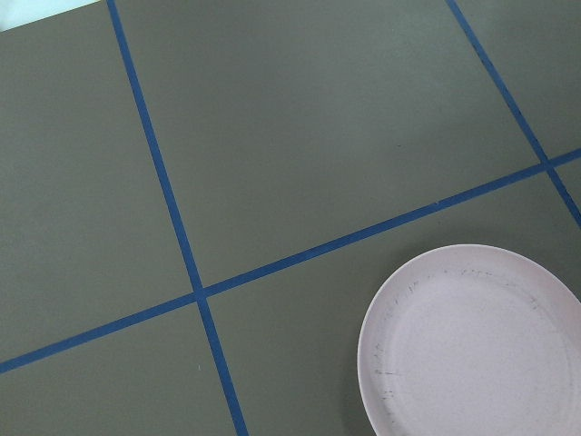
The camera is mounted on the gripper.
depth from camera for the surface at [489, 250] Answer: 16 inches, roughly.
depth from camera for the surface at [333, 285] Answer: 17 inches, roughly.
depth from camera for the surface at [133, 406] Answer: 16 inches, roughly.
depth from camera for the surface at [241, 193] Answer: 18 inches, roughly.
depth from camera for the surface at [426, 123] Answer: 19 inches, roughly.
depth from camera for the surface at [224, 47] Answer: 20 inches, roughly.
